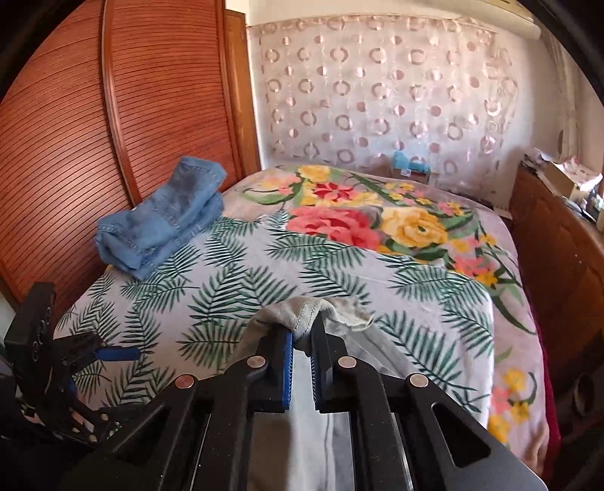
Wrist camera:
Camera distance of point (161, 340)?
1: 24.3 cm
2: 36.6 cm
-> 1
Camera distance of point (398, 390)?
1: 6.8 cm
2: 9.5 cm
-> 1
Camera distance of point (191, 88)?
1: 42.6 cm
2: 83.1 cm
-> 2
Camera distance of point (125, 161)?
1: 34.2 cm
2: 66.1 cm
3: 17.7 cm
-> 2
